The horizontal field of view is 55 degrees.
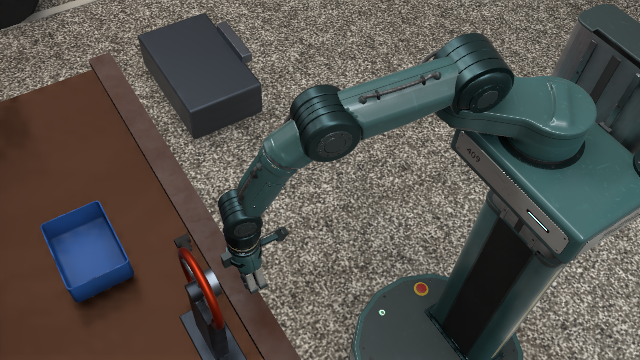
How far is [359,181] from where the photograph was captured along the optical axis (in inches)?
99.98

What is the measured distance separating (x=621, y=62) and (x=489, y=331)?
92.2cm

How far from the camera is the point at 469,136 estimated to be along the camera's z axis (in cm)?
101.7

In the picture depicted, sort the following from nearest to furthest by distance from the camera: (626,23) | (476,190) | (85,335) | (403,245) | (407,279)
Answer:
(626,23) → (85,335) → (407,279) → (403,245) → (476,190)

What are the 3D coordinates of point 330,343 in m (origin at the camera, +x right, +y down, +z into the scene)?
(0.037, 0.569, 2.117)

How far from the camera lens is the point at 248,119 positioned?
271.4 cm

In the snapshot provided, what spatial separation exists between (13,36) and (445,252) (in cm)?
228.5

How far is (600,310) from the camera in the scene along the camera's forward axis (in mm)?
2243

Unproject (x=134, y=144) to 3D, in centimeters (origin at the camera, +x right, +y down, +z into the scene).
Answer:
(-46.1, -8.8, 151.3)

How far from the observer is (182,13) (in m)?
3.121

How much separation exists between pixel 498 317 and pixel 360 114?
934 mm

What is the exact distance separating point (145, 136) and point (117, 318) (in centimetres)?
47.1

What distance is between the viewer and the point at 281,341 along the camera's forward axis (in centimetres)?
121.0

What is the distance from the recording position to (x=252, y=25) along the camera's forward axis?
3092 mm

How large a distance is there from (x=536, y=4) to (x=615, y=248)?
1524mm

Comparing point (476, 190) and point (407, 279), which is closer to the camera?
point (407, 279)

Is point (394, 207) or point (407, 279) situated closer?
point (407, 279)

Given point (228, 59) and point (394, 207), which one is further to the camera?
point (228, 59)

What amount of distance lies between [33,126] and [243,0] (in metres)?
1.889

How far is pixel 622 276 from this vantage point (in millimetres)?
2332

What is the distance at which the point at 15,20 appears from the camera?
117.25 inches

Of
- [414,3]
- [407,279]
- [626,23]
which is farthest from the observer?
[414,3]

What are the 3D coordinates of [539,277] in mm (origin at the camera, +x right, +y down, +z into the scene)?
(494, 219, 1369)
